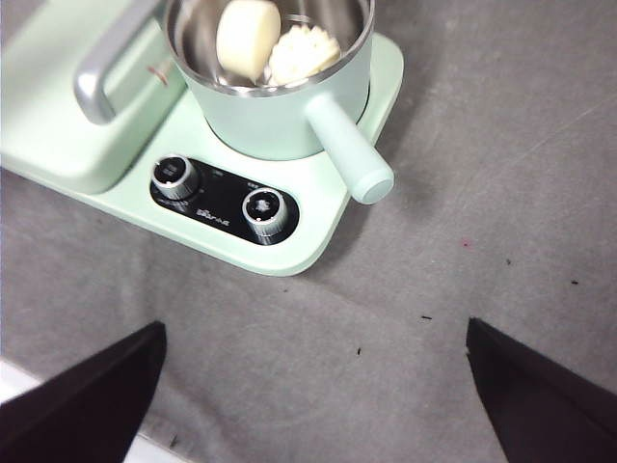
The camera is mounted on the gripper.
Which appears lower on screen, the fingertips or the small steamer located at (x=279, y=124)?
the fingertips
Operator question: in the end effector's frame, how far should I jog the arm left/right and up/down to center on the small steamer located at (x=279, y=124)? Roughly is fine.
left by 1 inch, up by 1 inch
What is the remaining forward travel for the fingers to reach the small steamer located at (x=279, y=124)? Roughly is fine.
9 inches
